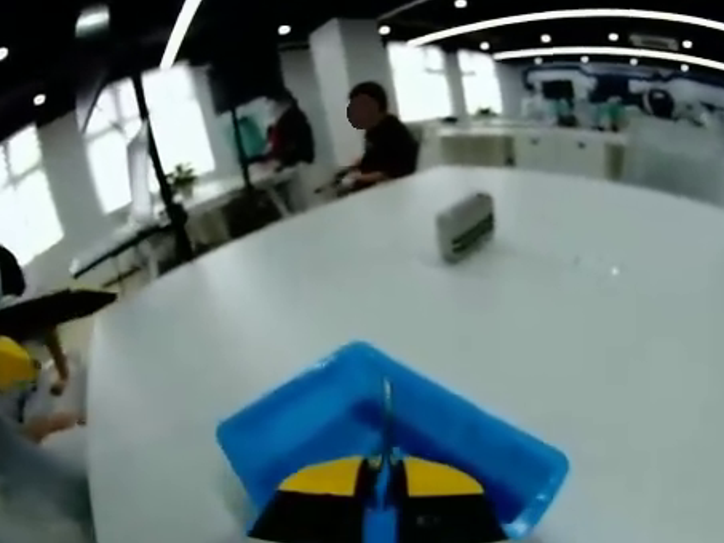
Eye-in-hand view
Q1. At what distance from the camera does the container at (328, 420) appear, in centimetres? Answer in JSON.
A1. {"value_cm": 23.2}

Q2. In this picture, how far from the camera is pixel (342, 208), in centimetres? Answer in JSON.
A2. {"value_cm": 84.1}

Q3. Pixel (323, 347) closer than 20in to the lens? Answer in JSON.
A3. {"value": true}

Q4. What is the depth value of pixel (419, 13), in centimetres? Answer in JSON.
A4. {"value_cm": 365.3}

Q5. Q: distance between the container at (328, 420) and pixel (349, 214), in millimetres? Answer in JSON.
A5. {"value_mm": 589}

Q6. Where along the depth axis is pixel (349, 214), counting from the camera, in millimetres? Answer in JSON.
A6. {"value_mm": 770}

